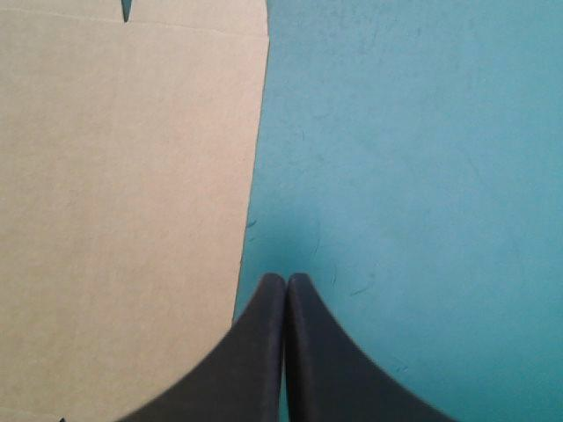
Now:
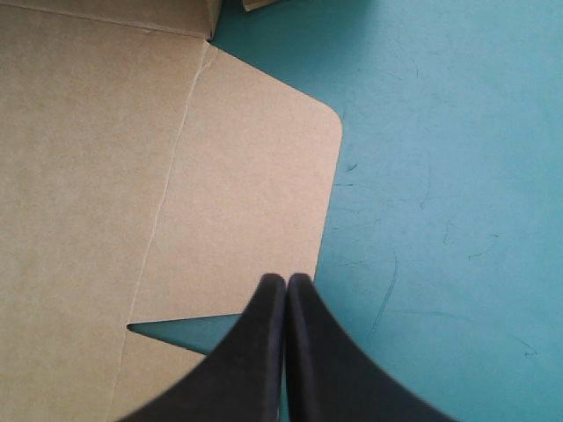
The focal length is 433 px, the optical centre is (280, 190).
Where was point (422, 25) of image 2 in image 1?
[306, 91]
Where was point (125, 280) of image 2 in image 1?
[56, 341]
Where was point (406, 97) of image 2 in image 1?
[294, 159]
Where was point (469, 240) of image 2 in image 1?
[349, 282]
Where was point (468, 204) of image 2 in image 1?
[348, 251]
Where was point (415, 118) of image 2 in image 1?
[302, 177]
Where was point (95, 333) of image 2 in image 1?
[35, 389]
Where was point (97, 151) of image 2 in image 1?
[18, 226]
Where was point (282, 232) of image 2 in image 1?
[193, 287]
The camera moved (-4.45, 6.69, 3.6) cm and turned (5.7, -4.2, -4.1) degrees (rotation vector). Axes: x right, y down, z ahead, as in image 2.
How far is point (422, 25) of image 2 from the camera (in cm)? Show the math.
Same point in image 1: (306, 91)
Lens distortion: small
Corrected for the turn = (306, 91) rotated by (-5.7, 4.2, 4.1) degrees = (343, 138)
Parallax in y = 138 - 25 = 113 px
Pixels from centre = 138 - 190 = -52 px
Depth = (focal length * move down - pixels from centre * move ahead) / parallax = (433 * 6.69 - (-52) * 3.6) / 113 = (2896.77 - (-187.2)) / 113 = 3083.97 / 113 = 27.3 cm
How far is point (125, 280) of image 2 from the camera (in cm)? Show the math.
Same point in image 1: (56, 341)
Lens distortion: small
Corrected for the turn = (56, 341) rotated by (-5.7, 4.2, 4.1) degrees = (76, 369)
Parallax in y = 369 - 280 = 89 px
Pixels from centre = 369 - 190 = 179 px
Depth = (focal length * move down - pixels from centre * move ahead) / parallax = (433 * 6.69 - 179 * 3.6) / 89 = (2896.77 - 644.4) / 89 = 2252.37 / 89 = 25.3 cm
